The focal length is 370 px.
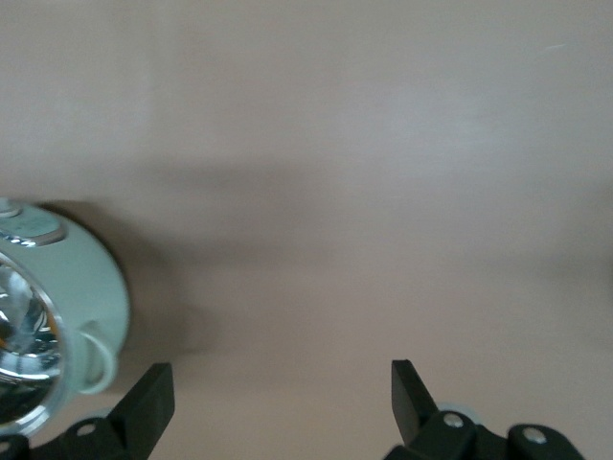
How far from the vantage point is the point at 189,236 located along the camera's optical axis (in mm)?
460

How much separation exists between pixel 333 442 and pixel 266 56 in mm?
509

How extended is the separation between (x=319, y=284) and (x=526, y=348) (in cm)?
28.2

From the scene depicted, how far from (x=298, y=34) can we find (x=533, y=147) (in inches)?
11.63

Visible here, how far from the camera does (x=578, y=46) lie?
1.304 ft

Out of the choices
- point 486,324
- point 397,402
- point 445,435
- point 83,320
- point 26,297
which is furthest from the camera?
point 486,324

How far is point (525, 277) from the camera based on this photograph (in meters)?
0.46

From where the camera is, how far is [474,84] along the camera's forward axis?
41.0 cm

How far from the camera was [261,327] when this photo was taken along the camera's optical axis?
483mm

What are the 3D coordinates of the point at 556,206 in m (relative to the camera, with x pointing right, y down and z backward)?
(0.294, -0.030, -0.435)

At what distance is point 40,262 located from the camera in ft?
1.18

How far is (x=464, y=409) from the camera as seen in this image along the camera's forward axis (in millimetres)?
494

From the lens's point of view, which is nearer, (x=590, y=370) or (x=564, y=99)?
(x=564, y=99)

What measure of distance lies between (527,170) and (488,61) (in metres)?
0.13

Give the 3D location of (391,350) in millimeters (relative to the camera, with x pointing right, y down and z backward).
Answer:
(107, 155, -483)

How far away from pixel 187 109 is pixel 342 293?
0.947ft

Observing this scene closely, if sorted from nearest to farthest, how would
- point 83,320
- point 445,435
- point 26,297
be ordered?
point 445,435 < point 83,320 < point 26,297

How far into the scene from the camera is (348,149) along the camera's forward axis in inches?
16.93

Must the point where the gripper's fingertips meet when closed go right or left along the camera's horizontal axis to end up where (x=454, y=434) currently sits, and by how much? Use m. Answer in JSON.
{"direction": "right", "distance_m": 0.050}

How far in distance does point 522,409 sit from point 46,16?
75.9 centimetres

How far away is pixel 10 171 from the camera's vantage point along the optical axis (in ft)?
1.48

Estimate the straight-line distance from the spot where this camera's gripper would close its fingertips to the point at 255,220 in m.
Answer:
0.30

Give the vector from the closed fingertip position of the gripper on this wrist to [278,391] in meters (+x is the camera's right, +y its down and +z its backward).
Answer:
(-0.031, 0.158, -0.338)

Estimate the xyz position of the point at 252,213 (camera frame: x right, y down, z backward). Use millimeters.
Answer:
(-69, -22, -451)

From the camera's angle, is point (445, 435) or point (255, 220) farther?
point (255, 220)

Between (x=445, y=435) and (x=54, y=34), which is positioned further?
(x=54, y=34)

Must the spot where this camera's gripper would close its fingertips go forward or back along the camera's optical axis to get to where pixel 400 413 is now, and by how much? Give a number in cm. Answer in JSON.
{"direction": "back", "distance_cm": 2.9}
